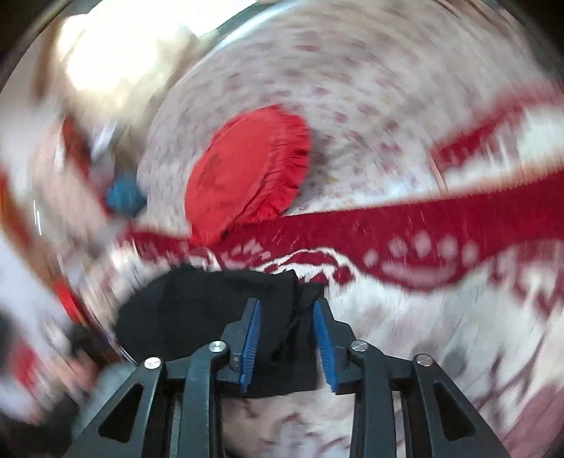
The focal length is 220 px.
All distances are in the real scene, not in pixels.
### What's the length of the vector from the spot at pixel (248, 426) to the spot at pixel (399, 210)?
30.1 cm.

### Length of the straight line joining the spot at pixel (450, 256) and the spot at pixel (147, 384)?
23.7 cm.

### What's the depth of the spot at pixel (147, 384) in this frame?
5.1 cm.

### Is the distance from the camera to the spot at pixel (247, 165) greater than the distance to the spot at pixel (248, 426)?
Yes.

